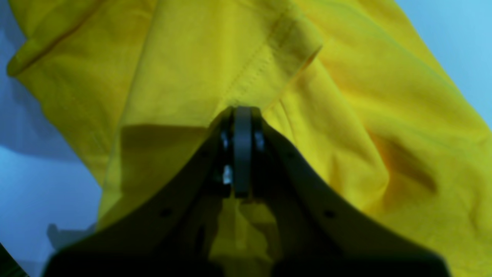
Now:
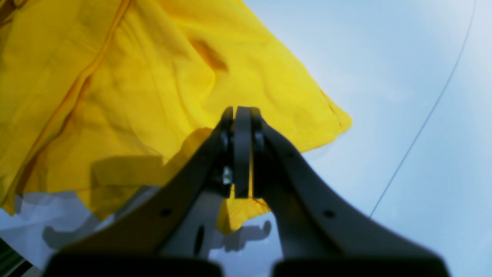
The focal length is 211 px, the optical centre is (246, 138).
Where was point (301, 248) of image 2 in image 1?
on the gripper
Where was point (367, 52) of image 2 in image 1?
out of view
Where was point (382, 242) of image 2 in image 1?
on the gripper
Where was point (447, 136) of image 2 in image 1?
out of view
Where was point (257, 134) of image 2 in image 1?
on the gripper
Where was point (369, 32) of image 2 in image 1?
out of view
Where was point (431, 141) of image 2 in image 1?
out of view
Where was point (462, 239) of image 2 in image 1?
out of view
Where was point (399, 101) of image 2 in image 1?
out of view
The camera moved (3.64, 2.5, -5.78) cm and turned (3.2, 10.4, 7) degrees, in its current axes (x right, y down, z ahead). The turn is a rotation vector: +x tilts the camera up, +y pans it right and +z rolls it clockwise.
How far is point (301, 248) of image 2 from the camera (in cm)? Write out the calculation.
In image 1: it moves with the camera, so can't triangulate
Depth ≈ 6.6 cm
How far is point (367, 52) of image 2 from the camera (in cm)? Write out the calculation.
In image 1: out of view, so can't triangulate
Depth ≈ 21.8 cm
